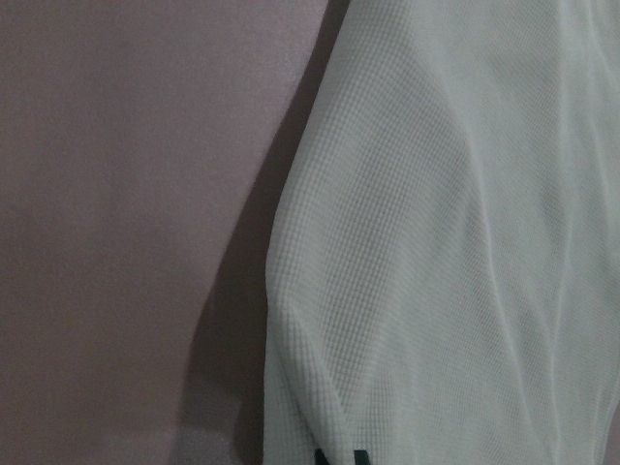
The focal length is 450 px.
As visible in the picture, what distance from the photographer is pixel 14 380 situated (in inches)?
4.94

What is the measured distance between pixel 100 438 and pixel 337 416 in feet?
0.242

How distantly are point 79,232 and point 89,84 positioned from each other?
0.044 m

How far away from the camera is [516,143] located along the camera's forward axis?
250mm

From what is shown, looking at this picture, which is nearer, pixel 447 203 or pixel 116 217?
pixel 116 217

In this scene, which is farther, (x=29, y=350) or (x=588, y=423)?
(x=588, y=423)

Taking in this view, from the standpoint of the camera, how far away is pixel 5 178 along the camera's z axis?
0.405ft

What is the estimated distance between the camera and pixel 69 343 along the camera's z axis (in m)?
0.133

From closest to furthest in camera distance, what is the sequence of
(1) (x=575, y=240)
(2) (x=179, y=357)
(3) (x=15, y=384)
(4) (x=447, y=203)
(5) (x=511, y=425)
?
(3) (x=15, y=384) → (2) (x=179, y=357) → (4) (x=447, y=203) → (5) (x=511, y=425) → (1) (x=575, y=240)

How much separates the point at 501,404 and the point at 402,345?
93 mm

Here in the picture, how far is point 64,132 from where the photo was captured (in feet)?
0.430

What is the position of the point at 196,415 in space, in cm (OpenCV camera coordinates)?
(-3.9, 6.2, 15.6)

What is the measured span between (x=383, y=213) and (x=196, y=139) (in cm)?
7.8

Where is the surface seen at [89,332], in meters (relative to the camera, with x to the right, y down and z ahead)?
(-0.067, 0.030, 0.136)

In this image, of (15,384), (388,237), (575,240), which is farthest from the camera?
(575,240)

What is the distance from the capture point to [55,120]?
13.0cm

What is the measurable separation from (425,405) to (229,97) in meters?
0.161

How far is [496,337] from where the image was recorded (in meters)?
0.240

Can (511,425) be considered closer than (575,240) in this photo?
Yes

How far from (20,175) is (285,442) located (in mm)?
116

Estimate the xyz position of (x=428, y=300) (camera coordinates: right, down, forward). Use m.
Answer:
(0.055, 0.030, 0.209)

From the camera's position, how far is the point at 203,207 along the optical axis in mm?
155

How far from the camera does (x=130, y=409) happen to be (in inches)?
5.64
